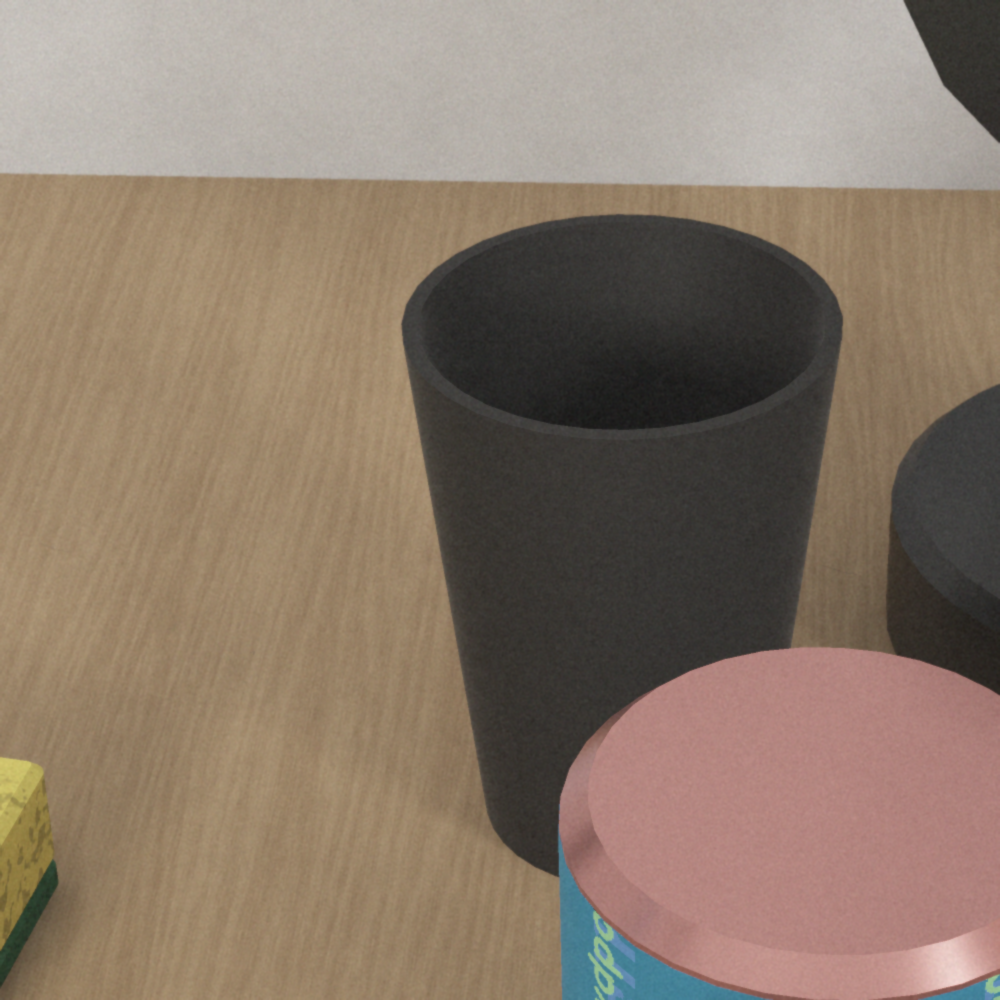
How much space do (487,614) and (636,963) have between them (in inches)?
5.74

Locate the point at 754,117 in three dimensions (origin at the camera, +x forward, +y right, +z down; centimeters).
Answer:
(79.5, 6.4, -9.6)

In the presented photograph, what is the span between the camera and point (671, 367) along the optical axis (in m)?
0.59

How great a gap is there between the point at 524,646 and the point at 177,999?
8.9 centimetres

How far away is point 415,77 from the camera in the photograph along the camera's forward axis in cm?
79.7

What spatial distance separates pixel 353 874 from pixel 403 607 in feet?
0.28

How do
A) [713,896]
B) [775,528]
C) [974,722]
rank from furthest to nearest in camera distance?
[775,528] > [974,722] > [713,896]

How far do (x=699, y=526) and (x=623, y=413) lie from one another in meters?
0.07

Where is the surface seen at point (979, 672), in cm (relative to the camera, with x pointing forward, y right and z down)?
(60.1, 9.1, 3.3)

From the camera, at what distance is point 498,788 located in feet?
1.92

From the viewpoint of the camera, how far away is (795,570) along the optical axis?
1.827 feet

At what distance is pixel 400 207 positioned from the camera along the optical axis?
2.630ft

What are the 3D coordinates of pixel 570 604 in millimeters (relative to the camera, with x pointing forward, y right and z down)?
(539, 12, 18)

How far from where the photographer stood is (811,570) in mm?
664

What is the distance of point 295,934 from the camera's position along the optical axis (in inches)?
22.60

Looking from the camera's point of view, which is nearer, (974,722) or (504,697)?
(974,722)

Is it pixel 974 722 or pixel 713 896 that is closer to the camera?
pixel 713 896

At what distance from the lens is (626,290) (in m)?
0.58

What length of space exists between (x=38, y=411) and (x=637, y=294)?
0.642 ft

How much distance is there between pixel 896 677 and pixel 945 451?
192mm

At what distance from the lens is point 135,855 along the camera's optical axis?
0.59 metres

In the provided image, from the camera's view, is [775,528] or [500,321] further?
[500,321]

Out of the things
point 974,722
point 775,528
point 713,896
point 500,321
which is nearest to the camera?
point 713,896
